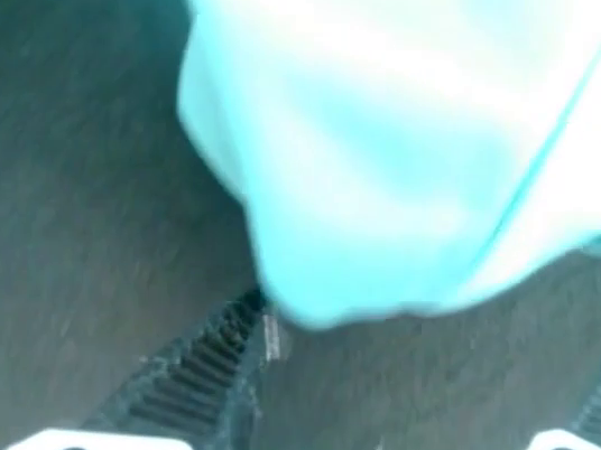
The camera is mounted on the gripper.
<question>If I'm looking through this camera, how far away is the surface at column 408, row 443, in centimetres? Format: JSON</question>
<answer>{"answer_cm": 17.2}</answer>
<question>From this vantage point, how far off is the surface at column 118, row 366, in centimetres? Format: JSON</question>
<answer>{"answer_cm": 16.9}</answer>
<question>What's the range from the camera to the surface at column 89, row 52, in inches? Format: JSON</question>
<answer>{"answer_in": 5.8}</answer>
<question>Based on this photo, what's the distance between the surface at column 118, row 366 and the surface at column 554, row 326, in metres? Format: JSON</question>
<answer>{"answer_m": 0.142}</answer>
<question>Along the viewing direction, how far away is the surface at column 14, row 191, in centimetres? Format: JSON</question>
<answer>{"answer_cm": 15.6}</answer>
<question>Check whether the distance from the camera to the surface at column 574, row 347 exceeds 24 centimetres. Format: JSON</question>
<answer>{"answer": false}</answer>
